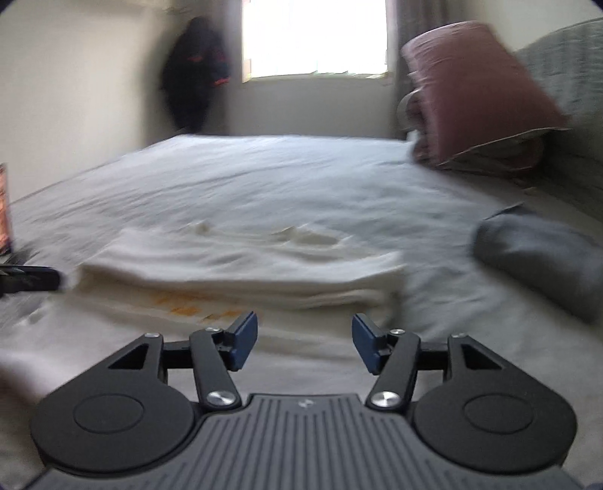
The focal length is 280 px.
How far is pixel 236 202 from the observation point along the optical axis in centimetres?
47.8

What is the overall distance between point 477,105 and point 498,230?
44.5cm

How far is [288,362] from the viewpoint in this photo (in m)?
0.179

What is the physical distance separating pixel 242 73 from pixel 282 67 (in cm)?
37.6

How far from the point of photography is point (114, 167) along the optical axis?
0.951 m

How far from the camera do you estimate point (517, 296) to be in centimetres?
22.8

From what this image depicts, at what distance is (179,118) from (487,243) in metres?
2.454

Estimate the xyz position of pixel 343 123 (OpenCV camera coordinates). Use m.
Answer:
(0.334, -1.091, 2.206)

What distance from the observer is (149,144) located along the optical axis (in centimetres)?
203.2

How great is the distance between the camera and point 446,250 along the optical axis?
0.316 meters

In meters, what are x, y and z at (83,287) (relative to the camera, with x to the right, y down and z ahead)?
(-0.244, 0.040, 0.237)

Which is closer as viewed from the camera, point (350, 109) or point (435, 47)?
point (435, 47)

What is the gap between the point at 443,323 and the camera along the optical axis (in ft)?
0.681

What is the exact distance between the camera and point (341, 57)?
205.2 centimetres

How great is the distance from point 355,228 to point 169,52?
2.731 meters

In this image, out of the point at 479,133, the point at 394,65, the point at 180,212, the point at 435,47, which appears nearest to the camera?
the point at 180,212

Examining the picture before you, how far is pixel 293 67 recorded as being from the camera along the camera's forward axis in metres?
2.176

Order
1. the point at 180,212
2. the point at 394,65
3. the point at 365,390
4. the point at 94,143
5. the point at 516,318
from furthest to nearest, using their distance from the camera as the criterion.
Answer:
the point at 394,65 > the point at 94,143 > the point at 180,212 > the point at 516,318 > the point at 365,390

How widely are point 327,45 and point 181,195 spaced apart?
232.6cm

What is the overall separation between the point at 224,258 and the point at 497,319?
276mm

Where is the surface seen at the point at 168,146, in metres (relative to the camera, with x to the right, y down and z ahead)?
(-0.744, -0.573, 1.330)

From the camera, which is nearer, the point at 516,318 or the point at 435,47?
the point at 516,318
